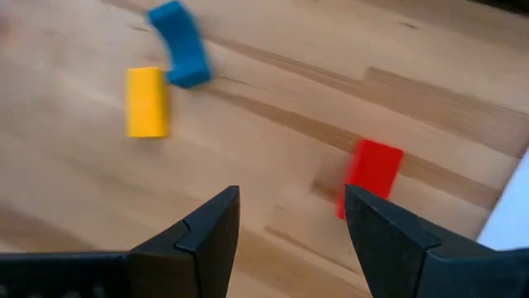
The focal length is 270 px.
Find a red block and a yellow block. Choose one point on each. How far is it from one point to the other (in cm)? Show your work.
Red block: at (372, 174), depth ≈ 19.3 cm
Yellow block: at (147, 112), depth ≈ 23.6 cm
Gap across the image ≈ 18.9 cm
Depth gap = 23.6 − 19.3 = 4.3 cm
Straight-line distance = √(gap across the image² + depth gap²) = √(18.9² + 4.3²) = 19.4 cm
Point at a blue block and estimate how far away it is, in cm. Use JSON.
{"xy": [169, 16], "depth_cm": 21.7}
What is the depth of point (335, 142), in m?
0.225
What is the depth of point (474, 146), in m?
0.208
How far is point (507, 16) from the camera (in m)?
0.201
